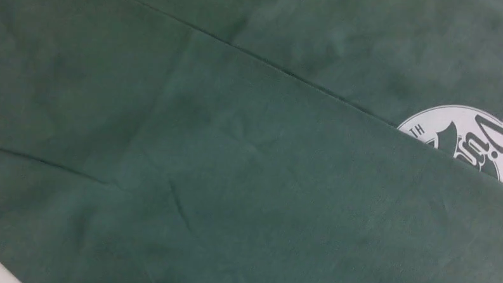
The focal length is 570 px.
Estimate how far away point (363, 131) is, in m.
0.324
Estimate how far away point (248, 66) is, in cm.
32.9
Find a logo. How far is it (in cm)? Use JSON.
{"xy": [458, 129], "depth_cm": 32.4}
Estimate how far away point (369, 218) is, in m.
0.319
